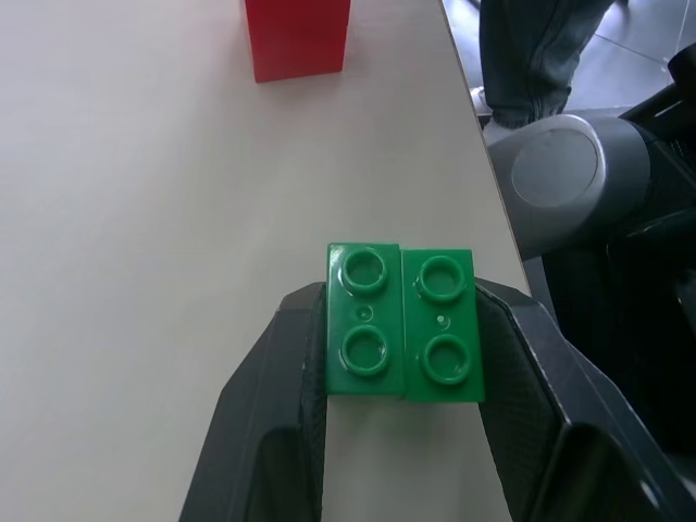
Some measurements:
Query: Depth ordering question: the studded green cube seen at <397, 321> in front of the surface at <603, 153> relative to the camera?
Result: Yep.
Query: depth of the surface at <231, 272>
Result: 11.6 centimetres.
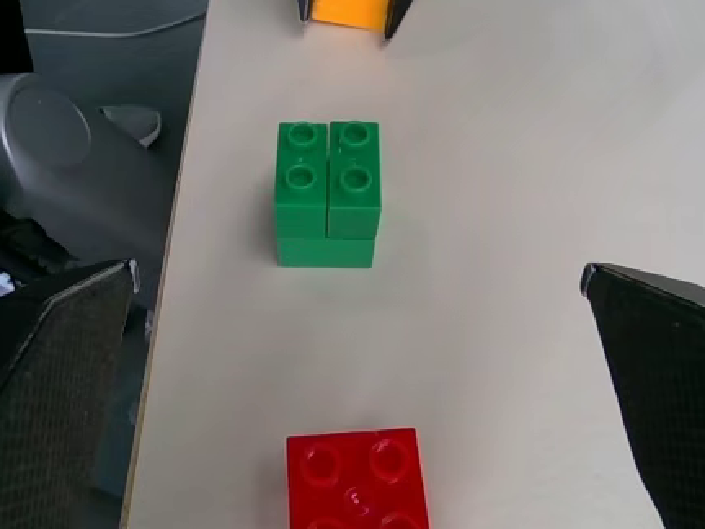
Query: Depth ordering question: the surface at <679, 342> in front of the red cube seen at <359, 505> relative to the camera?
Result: Yep.
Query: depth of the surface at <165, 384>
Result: 21.0 centimetres.
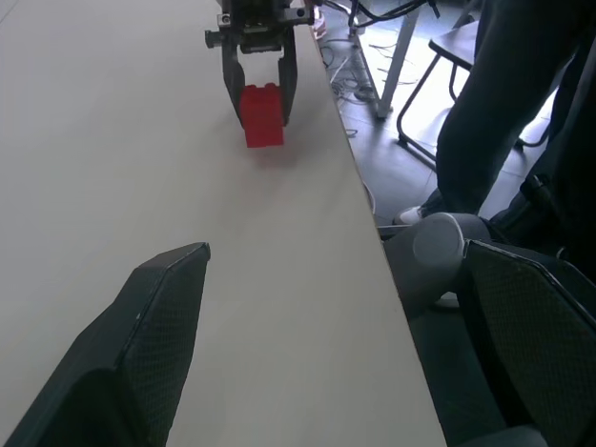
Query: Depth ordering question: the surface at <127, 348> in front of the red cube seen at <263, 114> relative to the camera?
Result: Yep.
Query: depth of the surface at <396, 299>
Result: 25.2 centimetres.
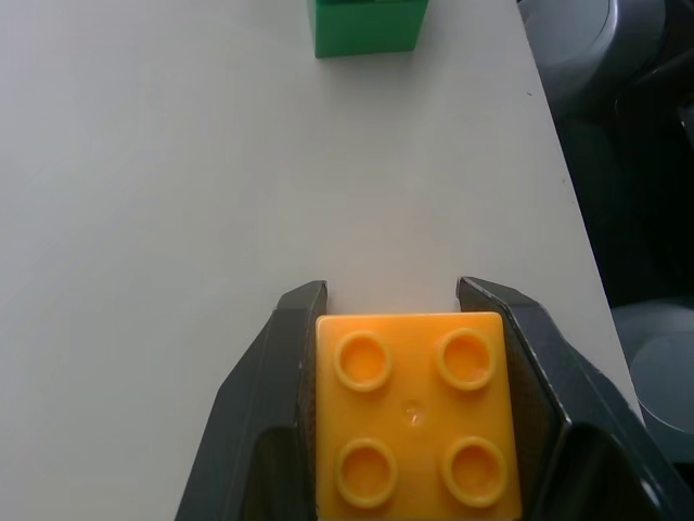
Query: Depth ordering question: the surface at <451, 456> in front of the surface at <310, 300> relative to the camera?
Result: Yep.
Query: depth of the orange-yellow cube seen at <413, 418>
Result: 7.0 centimetres.
